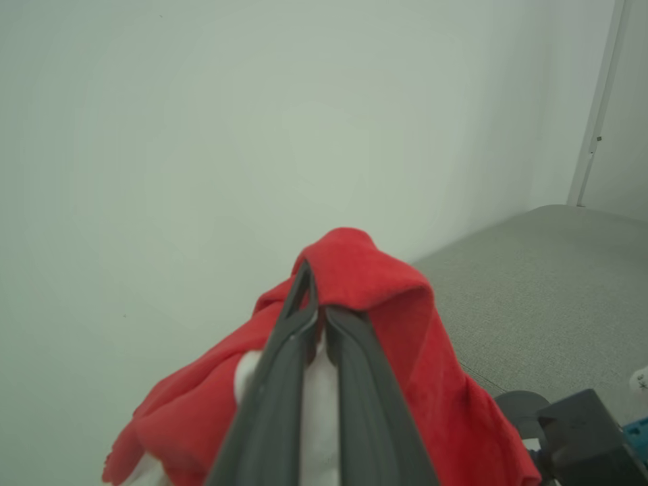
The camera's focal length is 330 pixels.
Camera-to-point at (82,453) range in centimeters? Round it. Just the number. 45
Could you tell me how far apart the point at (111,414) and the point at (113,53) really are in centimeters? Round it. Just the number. 49
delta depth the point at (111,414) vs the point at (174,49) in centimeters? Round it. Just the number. 7
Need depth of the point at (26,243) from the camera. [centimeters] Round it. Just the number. 35
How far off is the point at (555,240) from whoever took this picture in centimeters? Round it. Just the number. 84
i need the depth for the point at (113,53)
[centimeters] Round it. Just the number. 36
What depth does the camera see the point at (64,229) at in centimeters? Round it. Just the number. 38
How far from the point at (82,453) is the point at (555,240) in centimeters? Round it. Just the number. 109
